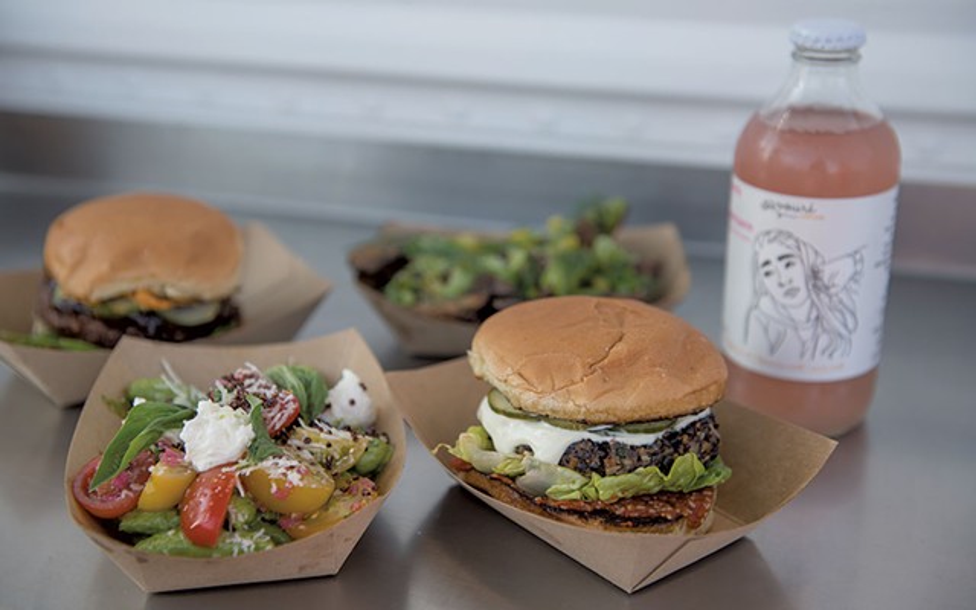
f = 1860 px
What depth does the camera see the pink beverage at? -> About 78.3 cm
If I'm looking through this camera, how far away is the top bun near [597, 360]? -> About 74.3 cm
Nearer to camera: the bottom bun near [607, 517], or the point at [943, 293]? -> The bottom bun near [607, 517]
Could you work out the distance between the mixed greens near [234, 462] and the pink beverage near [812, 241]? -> About 25.8 cm
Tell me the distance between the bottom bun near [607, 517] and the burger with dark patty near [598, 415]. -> About 4.1 cm
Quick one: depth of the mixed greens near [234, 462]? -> About 72.9 cm
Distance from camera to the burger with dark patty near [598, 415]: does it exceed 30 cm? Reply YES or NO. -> YES
